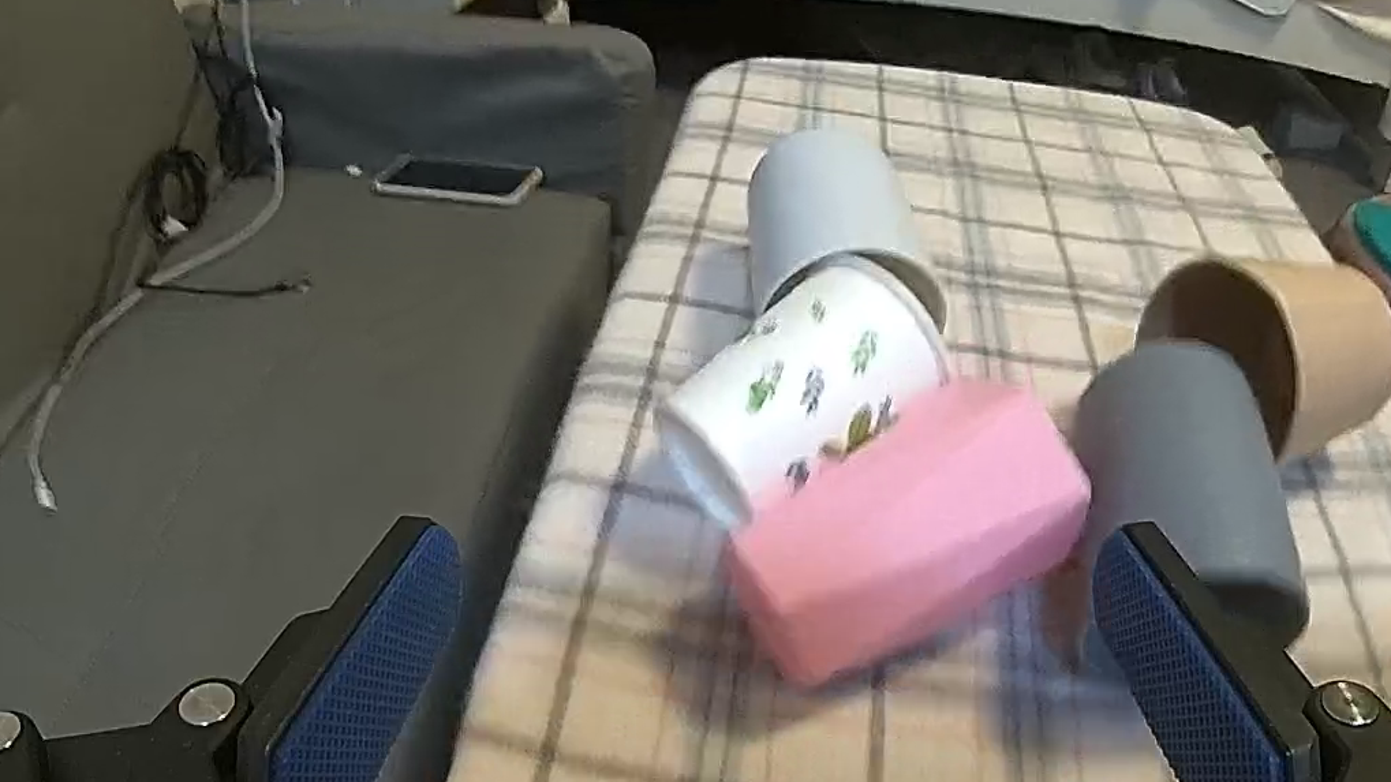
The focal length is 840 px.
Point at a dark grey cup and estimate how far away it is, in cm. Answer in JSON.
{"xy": [1196, 476], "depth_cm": 21.5}
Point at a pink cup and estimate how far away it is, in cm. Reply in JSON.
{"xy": [916, 545], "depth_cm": 21.3}
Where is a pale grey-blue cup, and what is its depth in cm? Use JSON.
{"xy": [827, 210], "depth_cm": 31.0}
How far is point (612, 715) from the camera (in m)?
0.219
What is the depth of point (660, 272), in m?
0.383
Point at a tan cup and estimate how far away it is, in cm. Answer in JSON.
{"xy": [1285, 354], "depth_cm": 24.7}
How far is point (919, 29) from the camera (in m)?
1.718
